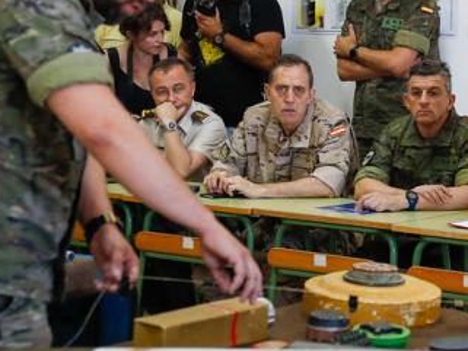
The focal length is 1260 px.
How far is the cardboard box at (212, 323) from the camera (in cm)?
241.8
